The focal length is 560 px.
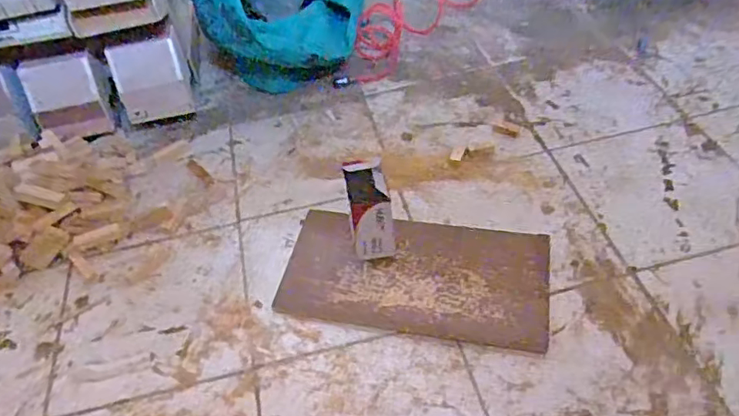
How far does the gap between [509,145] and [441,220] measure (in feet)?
0.715

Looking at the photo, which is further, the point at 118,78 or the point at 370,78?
the point at 370,78

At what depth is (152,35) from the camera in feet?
3.614

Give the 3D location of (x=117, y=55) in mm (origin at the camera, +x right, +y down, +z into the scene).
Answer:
(-494, -300, 1100)

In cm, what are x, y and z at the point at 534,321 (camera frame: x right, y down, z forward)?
(24.4, 16.8, 82.7)

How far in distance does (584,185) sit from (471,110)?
0.966 feet

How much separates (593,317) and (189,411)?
598 millimetres

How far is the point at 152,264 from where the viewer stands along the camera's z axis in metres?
0.973

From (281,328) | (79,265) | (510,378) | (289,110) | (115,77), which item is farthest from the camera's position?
(289,110)

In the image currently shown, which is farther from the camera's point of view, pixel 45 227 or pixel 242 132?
pixel 242 132

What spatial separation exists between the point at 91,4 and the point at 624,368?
1.070 meters

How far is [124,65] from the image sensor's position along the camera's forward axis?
111.4 centimetres

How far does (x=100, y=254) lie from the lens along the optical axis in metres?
0.985

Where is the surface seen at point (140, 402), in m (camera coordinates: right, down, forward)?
(-0.325, 0.275, 0.795)

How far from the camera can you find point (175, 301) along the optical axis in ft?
3.000

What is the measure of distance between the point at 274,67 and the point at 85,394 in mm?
761

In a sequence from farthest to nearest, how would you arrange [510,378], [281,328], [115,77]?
[115,77] > [281,328] > [510,378]

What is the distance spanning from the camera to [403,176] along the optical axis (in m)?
1.043

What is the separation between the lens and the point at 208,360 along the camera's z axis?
2.743 ft

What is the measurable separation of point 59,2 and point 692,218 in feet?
3.798

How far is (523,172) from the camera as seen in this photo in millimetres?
1032

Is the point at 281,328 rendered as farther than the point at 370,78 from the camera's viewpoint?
No

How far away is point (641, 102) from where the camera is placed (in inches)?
44.60
